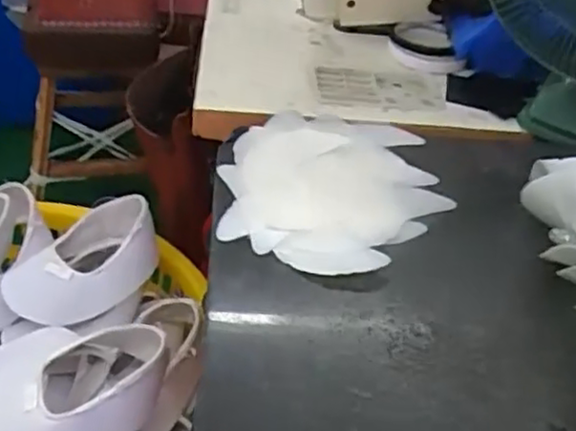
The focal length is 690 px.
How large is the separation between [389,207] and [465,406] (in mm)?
189

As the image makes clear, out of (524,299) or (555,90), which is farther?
(555,90)

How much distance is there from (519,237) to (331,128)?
0.209m

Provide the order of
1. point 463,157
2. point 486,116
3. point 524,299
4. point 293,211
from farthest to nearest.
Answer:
point 486,116 → point 463,157 → point 293,211 → point 524,299

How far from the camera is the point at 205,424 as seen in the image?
0.446 m

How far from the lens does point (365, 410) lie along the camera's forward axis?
446 mm

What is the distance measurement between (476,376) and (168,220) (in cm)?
51.9

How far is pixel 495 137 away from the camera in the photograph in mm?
725

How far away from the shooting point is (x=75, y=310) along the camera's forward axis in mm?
714

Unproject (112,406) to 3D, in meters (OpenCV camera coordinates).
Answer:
(-0.152, 0.165, 0.609)

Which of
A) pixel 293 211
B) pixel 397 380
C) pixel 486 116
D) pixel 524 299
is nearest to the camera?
pixel 397 380

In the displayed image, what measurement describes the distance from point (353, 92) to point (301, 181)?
0.689 feet

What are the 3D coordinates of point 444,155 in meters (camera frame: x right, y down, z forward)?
(0.154, -0.059, 0.667)

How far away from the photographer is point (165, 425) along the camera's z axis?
701 mm

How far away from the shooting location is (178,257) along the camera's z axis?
824mm

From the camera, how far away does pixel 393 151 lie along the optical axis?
26.13 inches

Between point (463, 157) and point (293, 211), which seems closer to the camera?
point (293, 211)

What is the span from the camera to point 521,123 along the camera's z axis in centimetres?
73.8

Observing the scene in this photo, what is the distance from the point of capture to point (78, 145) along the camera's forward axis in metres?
1.599

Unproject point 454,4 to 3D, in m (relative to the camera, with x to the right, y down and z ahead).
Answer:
(0.207, -0.264, 0.834)

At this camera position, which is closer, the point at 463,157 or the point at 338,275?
the point at 338,275

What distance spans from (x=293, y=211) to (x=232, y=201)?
0.180ft

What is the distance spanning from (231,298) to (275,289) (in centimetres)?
3.4
